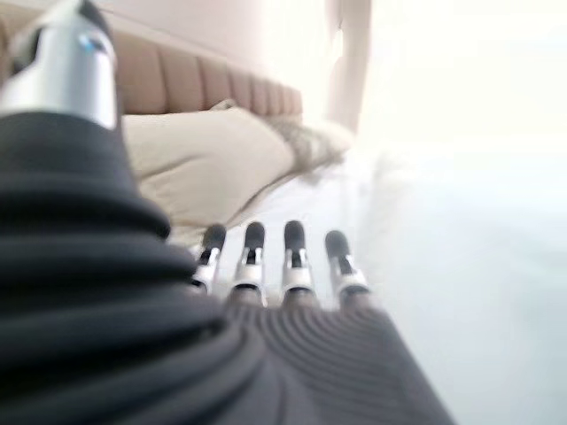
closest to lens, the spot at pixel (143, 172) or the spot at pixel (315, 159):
the spot at pixel (143, 172)
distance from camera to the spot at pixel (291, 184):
766 mm
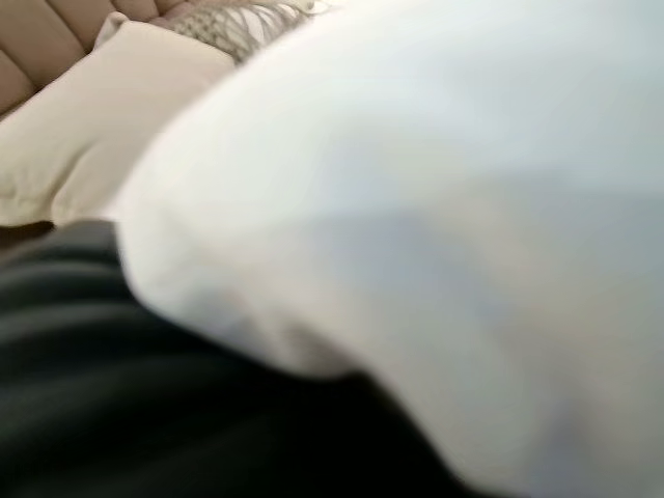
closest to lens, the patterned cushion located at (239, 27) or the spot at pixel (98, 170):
the spot at pixel (98, 170)
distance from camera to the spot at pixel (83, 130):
548 mm
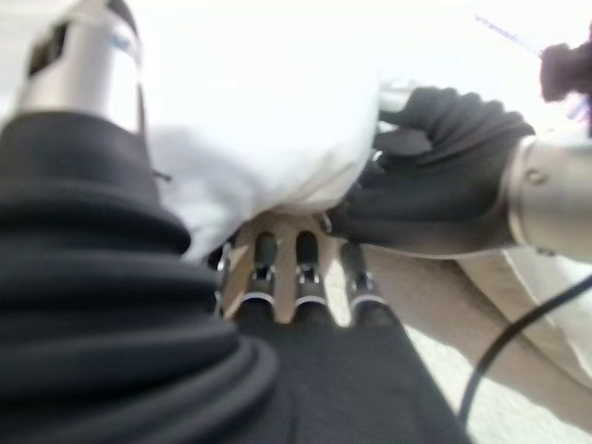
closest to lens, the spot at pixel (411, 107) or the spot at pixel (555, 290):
the spot at pixel (411, 107)
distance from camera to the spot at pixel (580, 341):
222 mm
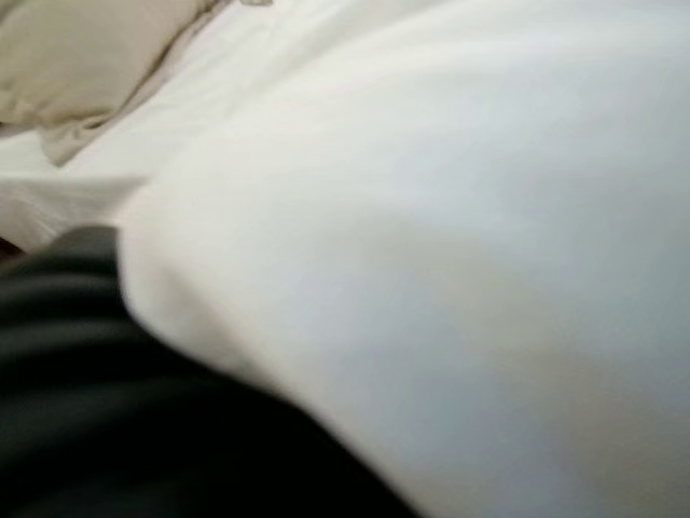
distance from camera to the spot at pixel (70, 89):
402 mm
